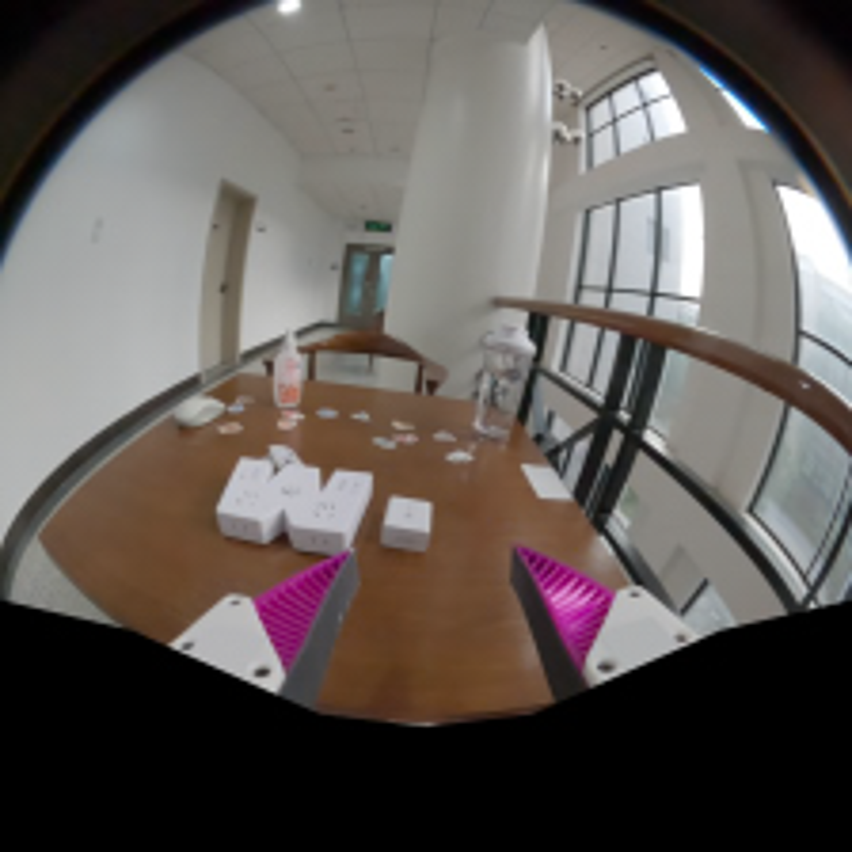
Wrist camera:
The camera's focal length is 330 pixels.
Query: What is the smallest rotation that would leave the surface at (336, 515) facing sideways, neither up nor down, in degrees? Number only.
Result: 89
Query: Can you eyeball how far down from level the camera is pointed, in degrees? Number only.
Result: 21
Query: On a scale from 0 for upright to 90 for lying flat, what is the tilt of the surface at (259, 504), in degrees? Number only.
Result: 89
